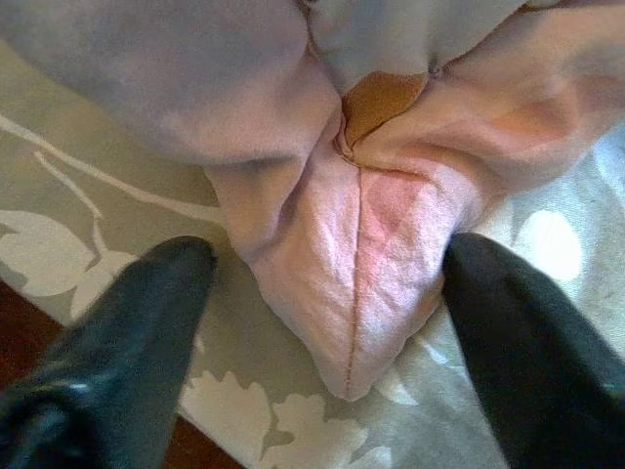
Distance of point (x=461, y=52) from camera < 60 mm?
No.

Find the depth of point (x=524, y=141).
The distance between the lens and point (x=524, y=141) is 86 mm.

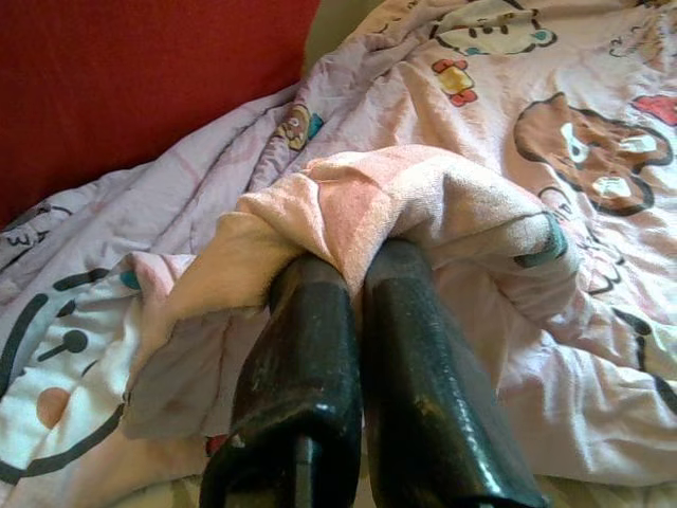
Distance of point (x=314, y=150) from camera < 400 mm?
No.

Find the depth of point (x=68, y=404).
The distance between the lens and point (x=68, y=404) is 322 mm.

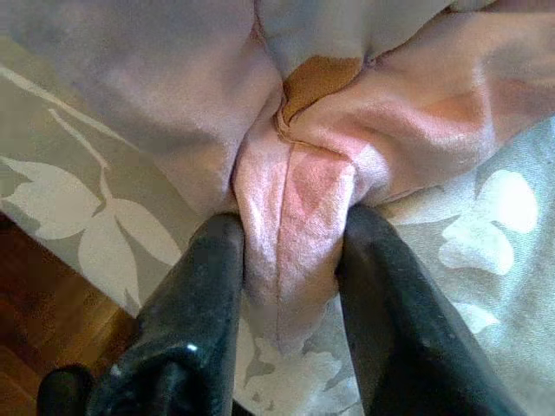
Distance of point (x=242, y=366) from camera < 70 mm?
No.

Find the depth of point (x=430, y=211).
The distance between the lens and point (x=430, y=211) is 97 mm.

